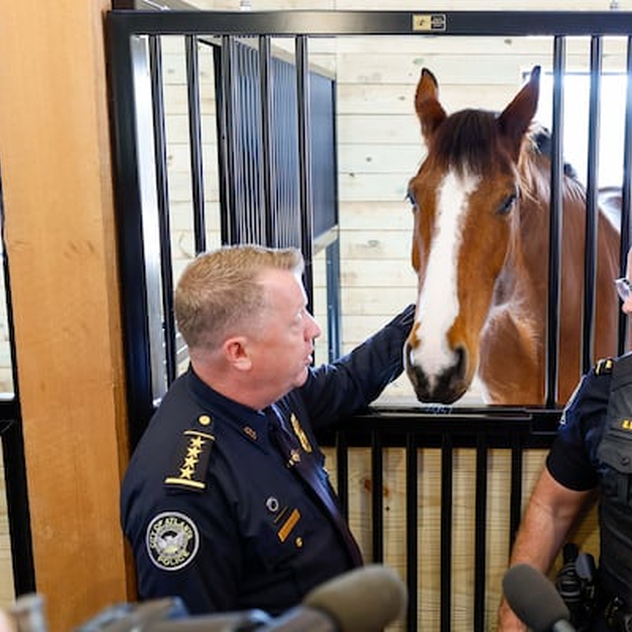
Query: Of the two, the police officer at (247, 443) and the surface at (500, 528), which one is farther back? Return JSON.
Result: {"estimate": "surface at (500, 528)"}
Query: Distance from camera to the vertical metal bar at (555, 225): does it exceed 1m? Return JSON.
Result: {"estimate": true}
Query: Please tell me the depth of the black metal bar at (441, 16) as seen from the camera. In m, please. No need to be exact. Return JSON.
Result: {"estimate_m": 2.2}
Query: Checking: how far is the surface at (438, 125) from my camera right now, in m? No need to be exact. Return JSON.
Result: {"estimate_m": 2.3}
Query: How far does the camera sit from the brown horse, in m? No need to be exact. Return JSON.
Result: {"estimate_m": 2.3}
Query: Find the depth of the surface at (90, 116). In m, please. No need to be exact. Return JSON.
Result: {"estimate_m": 2.2}
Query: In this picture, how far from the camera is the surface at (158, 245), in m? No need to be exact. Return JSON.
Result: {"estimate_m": 2.4}
